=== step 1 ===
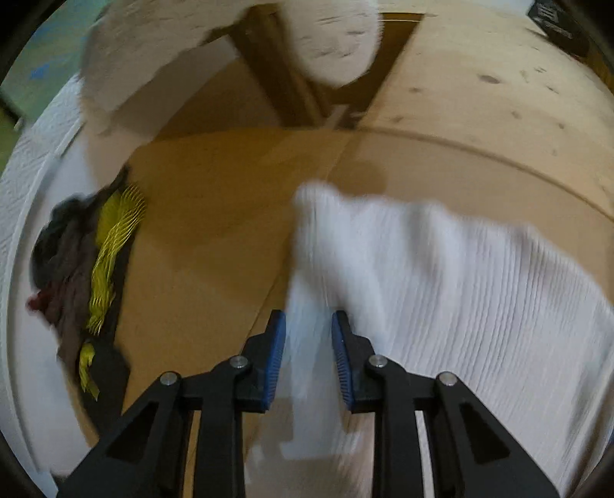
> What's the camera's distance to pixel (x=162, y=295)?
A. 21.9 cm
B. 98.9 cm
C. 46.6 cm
A
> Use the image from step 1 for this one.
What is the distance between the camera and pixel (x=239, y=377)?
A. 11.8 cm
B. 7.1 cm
B
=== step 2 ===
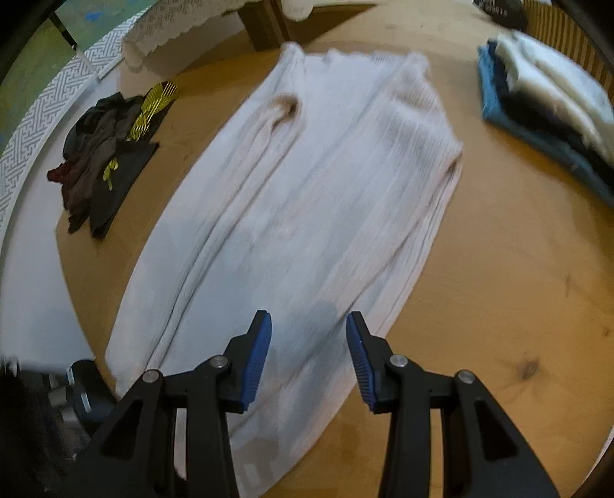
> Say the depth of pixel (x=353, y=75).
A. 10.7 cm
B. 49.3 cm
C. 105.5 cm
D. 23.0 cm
D
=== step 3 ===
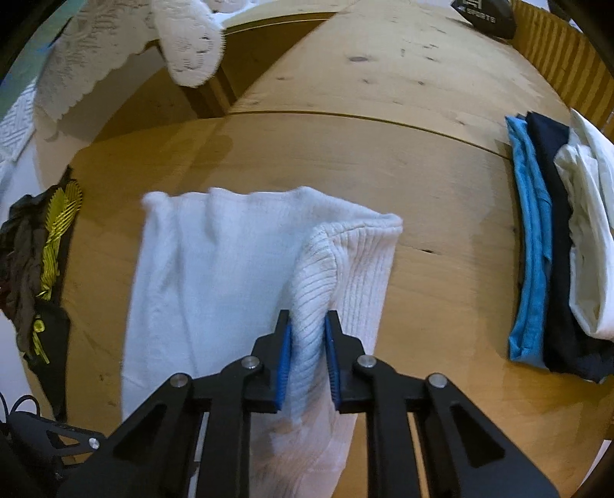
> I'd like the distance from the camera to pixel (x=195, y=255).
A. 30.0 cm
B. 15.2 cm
B
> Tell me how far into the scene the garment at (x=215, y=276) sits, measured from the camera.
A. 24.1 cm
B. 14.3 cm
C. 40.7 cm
B
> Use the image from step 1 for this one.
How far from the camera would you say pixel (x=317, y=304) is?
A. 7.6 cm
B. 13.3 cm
B
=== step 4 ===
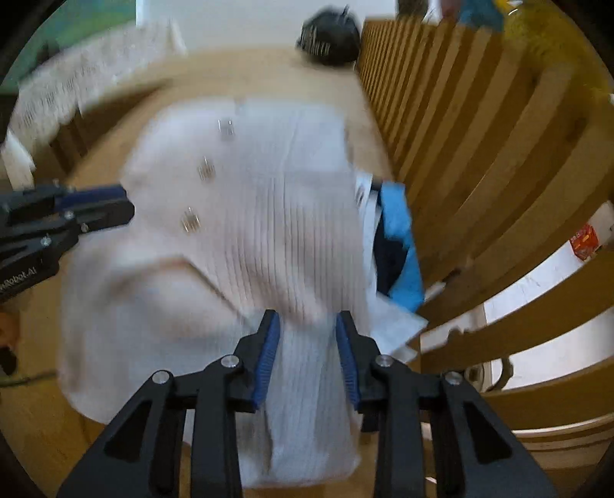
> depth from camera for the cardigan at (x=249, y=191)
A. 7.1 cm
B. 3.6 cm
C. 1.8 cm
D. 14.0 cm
D
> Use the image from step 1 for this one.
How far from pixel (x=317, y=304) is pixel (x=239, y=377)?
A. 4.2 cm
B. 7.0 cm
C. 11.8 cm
B
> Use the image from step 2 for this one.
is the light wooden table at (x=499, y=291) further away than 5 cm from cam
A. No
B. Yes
B
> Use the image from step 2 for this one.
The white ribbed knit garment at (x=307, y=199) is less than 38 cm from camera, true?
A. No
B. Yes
B
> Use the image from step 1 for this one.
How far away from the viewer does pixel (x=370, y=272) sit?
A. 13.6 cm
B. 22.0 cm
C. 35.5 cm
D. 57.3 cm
A
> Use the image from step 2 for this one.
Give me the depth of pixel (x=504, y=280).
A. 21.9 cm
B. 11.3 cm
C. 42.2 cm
B
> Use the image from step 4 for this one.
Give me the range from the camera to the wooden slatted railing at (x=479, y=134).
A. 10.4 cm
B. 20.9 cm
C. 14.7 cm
C
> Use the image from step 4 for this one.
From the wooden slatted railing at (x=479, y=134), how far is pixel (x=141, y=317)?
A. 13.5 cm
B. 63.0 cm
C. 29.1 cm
C
